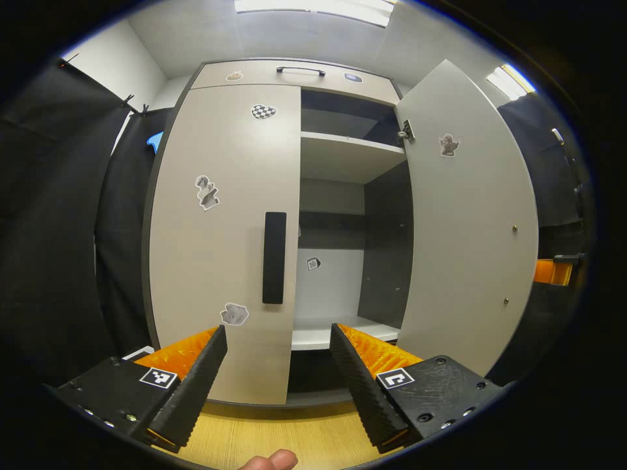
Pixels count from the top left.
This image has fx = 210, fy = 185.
The point at (214, 145) sits 295 millimeters from the camera.
In the comparison between the point at (155, 298) and the point at (364, 314), the closer to the camera is the point at (155, 298).
The scene depth at the point at (375, 172) is 535 millimeters.
Of the point at (195, 360) and the point at (179, 148), the more remote from the camera is the point at (179, 148).
